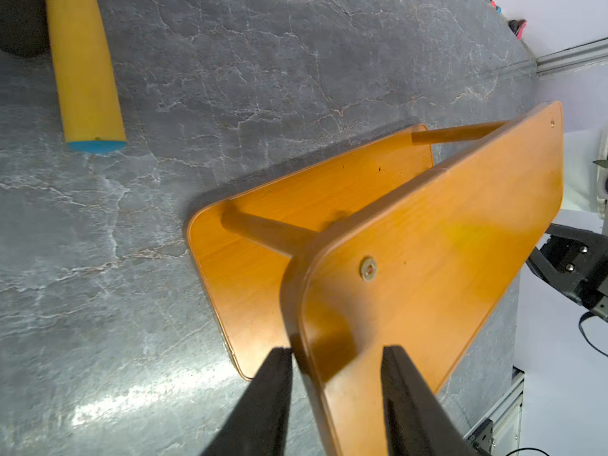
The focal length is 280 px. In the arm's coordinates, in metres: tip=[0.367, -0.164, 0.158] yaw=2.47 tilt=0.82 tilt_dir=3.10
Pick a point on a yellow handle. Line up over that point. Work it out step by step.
Yellow handle: at (79, 48)
Where the gripper would land: (332, 361)
Error right in the picture ≈ -0.064 m
Error up in the picture ≈ 0.120 m
Picture right, in the arm's axes = (cos(yaw), sin(yaw)) = (cos(2.47), sin(2.47)) = (-0.783, 0.622)
Picture up, in the arm's axes = (-sin(yaw), cos(yaw)) = (-0.622, -0.783)
Move = error right × picture right + error up × picture up = -0.064 × (-0.783, 0.622) + 0.120 × (-0.622, -0.783) = (-0.025, -0.134) m
Target = tip + move = (0.367, -0.164) + (-0.025, -0.134) = (0.342, -0.298) m
Length of the move = √((-0.025)² + (-0.134)²) = 0.136 m
Lined up before the move (within 0.02 m)? 0.136 ≥ 0.02, so no
